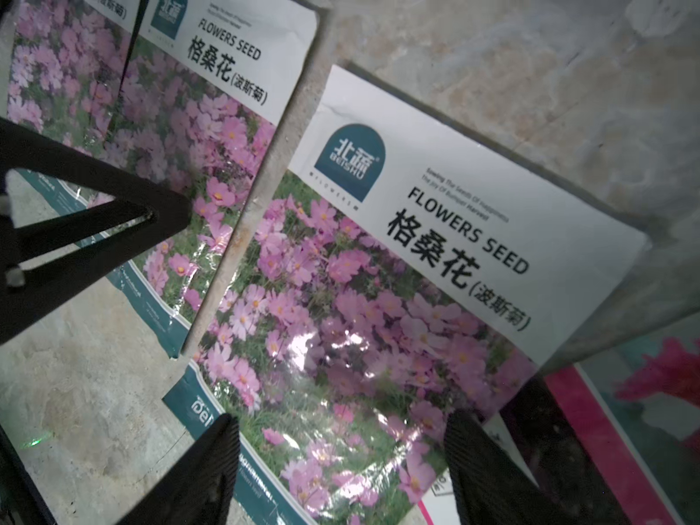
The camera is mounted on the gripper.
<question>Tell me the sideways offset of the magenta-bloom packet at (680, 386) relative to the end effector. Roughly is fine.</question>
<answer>9 centimetres right, roughly.</answer>
